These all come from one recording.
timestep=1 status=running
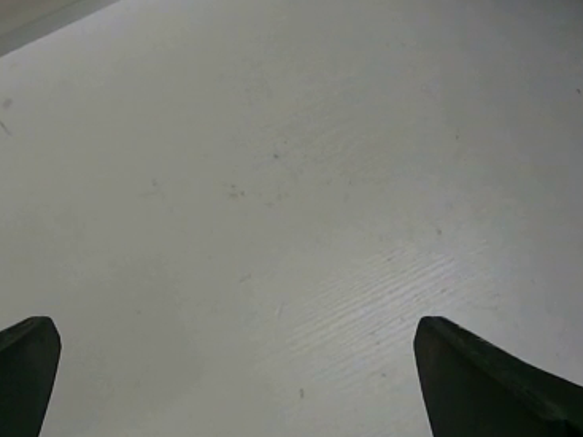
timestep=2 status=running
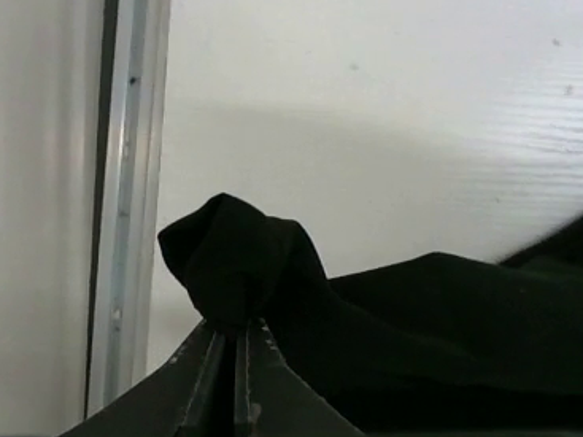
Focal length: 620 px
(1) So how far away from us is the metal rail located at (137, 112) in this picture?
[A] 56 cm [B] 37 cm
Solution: [B]
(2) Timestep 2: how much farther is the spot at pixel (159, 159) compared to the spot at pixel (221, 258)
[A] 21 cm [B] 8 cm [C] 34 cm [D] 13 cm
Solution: [A]
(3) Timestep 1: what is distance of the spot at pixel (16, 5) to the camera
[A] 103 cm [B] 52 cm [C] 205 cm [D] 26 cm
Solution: [B]
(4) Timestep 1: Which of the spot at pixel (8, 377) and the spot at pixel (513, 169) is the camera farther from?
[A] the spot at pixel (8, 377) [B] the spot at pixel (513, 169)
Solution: [B]
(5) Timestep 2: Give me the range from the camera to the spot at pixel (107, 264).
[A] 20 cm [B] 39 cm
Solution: [B]
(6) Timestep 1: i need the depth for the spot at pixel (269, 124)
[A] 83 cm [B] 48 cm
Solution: [B]
